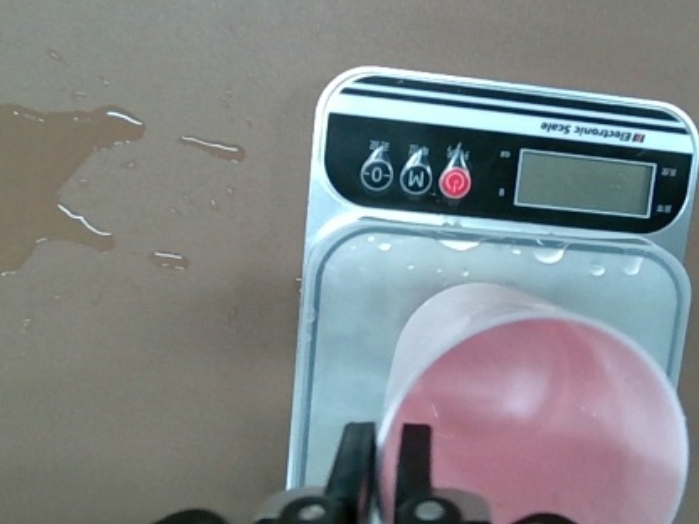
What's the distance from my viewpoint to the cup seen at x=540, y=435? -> 21.1 centimetres
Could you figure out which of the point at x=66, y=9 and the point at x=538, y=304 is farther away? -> The point at x=66, y=9
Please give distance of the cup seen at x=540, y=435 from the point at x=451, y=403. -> 3.2 centimetres
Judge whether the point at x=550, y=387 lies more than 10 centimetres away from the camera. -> Yes
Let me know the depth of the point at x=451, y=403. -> 22.6 centimetres
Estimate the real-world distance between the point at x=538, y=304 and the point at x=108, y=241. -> 16.6 centimetres
